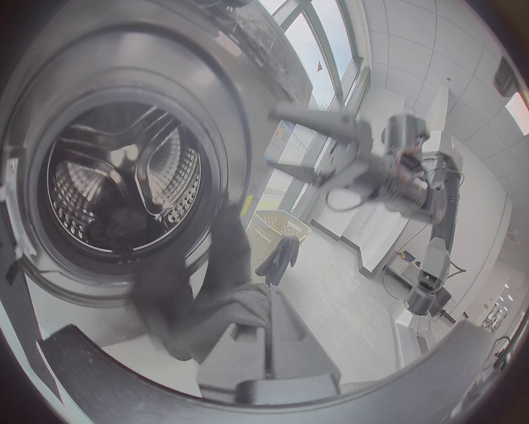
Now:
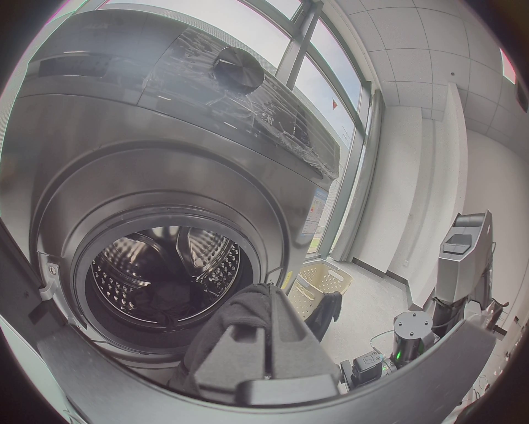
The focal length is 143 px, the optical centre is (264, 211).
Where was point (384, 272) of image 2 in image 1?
[339, 236]
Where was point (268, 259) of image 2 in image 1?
[229, 173]
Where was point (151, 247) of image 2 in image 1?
[109, 177]
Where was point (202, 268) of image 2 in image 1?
[162, 206]
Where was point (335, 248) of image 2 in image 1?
[295, 208]
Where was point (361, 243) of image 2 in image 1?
[321, 207]
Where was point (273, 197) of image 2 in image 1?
[241, 103]
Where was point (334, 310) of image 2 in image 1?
[291, 253]
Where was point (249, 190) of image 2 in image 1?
[219, 87]
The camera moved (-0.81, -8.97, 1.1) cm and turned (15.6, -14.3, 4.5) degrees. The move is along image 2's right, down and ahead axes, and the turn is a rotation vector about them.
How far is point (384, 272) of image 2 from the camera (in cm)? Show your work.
In image 1: (339, 236)
Lens distortion: too large to triangulate
Depth ≈ 166.8 cm
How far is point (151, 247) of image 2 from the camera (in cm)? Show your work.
In image 1: (109, 177)
Lens distortion: too large to triangulate
Depth ≈ 37.6 cm
